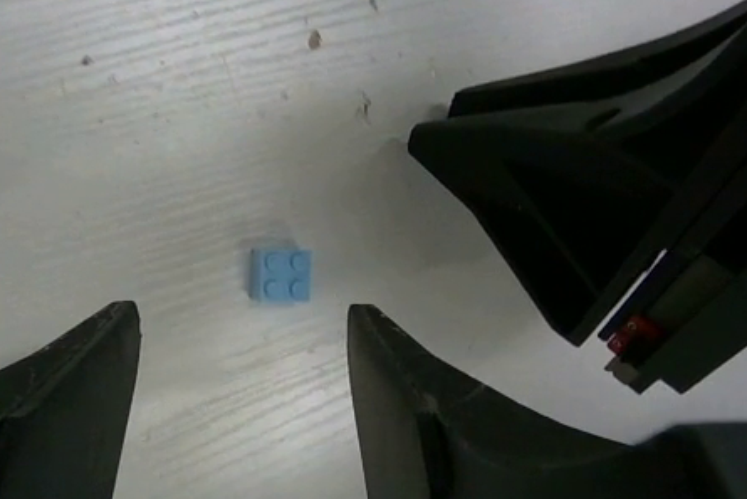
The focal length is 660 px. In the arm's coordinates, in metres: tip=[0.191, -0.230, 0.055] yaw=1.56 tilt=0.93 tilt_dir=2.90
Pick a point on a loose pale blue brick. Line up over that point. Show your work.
Loose pale blue brick: pixel (281, 274)
Where the gripper would land: (207, 301)
Error right in the image: about 0.021 m
Error up in the image: about 0.008 m
Image right, in the arm's axes = (cos(yaw), sin(yaw)) = (cos(1.56), sin(1.56)) = (0.011, 1.000)
Image up, in the arm's axes = (-sin(yaw), cos(yaw)) = (-1.000, 0.011)
Move = error right * image right + error up * image up = 0.021 * (0.011, 1.000) + 0.008 * (-1.000, 0.011) = (-0.008, 0.021) m
New position = tip + move = (0.191, -0.230) + (-0.008, 0.021) = (0.183, -0.209) m
Distance to move = sqrt((-0.008)^2 + 0.021^2) = 0.022 m
Lined up already (within 0.02 m)? 0.022 >= 0.02, so no
